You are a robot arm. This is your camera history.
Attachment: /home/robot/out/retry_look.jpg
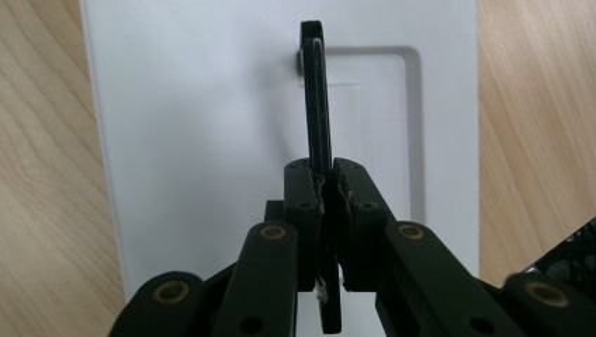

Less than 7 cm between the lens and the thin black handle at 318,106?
No
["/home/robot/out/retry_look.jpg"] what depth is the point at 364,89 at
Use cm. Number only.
16.8
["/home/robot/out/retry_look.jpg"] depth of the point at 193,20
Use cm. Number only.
14.8
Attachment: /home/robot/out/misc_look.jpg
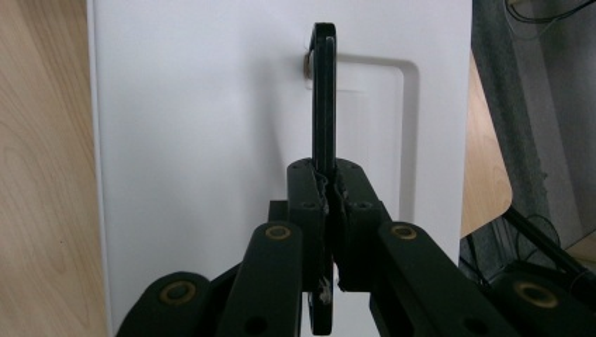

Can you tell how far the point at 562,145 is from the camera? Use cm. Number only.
132.8
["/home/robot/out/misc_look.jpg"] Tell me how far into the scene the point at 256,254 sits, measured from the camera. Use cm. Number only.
6.5
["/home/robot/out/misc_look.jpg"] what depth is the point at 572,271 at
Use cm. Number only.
99.8
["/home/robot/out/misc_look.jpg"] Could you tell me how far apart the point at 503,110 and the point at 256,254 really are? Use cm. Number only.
143.6
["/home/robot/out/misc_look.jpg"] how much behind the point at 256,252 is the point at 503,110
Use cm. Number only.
114.3
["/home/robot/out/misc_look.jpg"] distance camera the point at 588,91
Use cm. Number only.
137.8
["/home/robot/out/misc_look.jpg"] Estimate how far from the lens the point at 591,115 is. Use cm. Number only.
138.7
